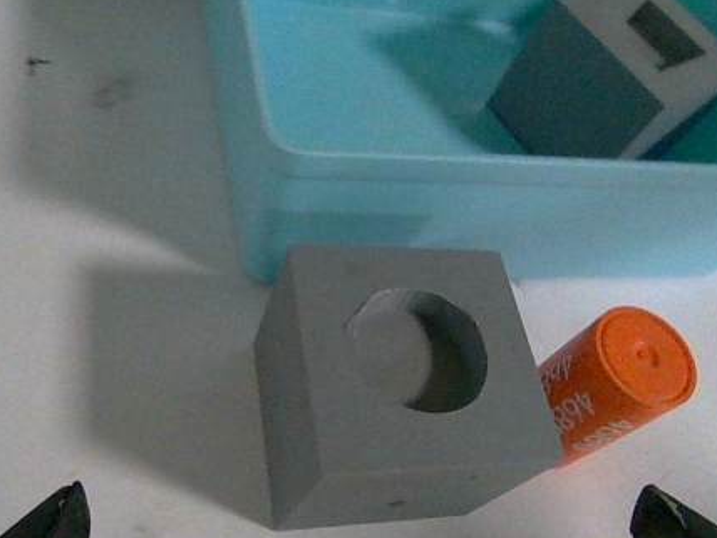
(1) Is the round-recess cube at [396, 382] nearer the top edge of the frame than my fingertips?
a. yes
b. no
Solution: a. yes
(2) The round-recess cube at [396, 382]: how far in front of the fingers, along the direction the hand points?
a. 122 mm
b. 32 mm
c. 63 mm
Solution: a. 122 mm
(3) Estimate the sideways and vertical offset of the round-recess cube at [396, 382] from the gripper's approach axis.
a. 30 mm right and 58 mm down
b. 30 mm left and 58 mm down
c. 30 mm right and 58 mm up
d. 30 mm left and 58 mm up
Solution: a. 30 mm right and 58 mm down
